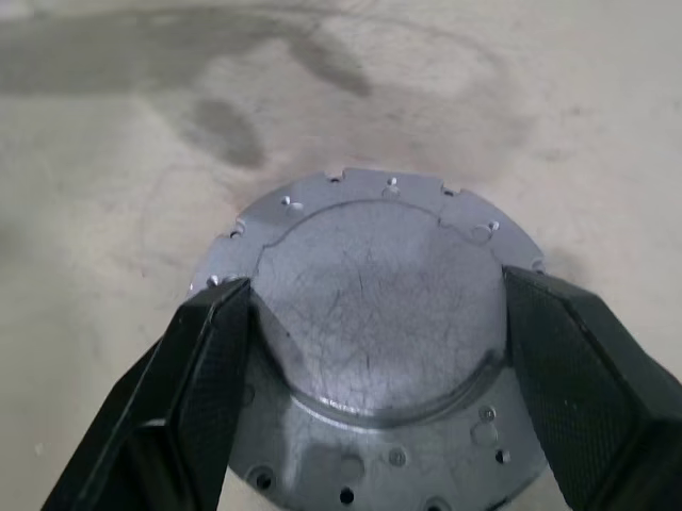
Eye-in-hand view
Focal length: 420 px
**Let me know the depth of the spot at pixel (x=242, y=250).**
About 4.1 inches.

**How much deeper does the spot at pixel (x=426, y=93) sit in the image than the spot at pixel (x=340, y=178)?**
About 2.7 inches.

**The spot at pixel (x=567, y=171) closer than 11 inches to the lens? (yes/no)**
Yes.

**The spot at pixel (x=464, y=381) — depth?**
About 3.5 inches.

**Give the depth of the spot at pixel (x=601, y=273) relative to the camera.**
About 5.3 inches.

